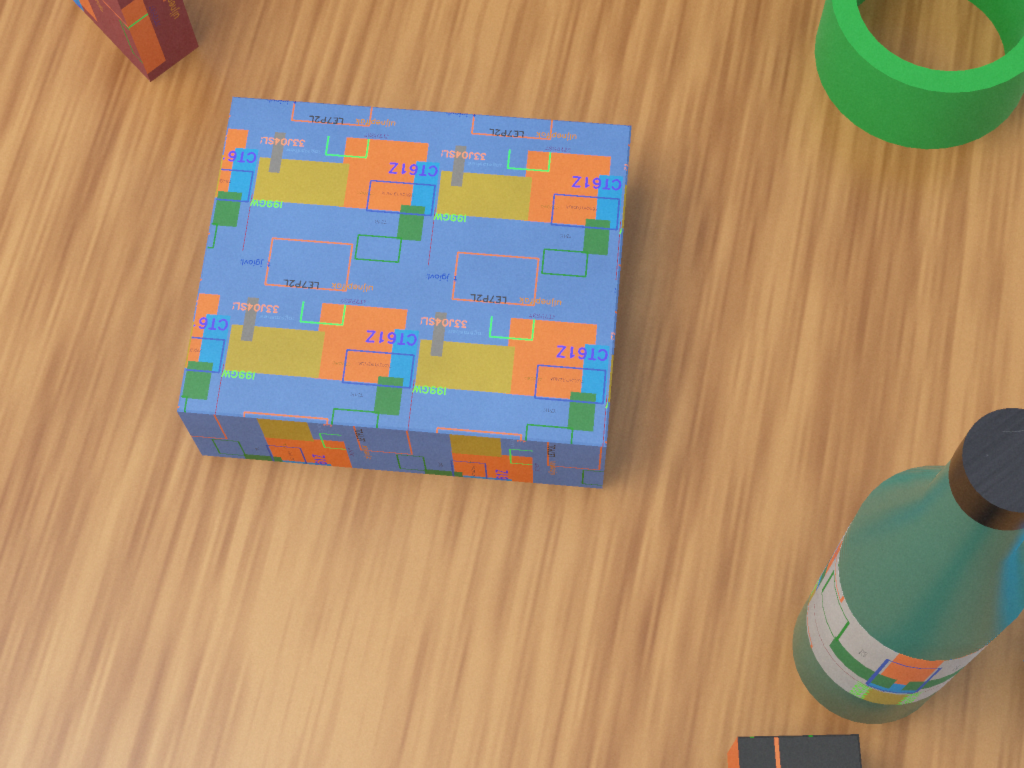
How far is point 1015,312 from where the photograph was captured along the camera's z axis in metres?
0.73

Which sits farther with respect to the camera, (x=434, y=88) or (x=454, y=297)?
(x=434, y=88)

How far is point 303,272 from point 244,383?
2.05 inches

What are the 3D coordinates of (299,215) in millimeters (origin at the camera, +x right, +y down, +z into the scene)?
(-86, -68, 691)

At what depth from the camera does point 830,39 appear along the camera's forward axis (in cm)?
74.3

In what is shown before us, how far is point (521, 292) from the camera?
2.221ft

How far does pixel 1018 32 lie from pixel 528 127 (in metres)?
0.23

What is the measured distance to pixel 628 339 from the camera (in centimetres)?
72.7

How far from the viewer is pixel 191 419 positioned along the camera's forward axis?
669mm

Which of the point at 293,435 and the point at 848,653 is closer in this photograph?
the point at 848,653

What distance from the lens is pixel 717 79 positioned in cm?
77.3

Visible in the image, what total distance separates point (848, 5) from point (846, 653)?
291 mm

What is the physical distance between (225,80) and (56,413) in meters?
0.17

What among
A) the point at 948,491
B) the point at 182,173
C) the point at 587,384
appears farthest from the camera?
the point at 182,173

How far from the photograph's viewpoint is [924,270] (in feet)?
2.42

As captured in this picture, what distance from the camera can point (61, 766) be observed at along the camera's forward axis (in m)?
0.67

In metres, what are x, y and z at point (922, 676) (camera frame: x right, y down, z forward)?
(0.140, 0.100, 0.581)
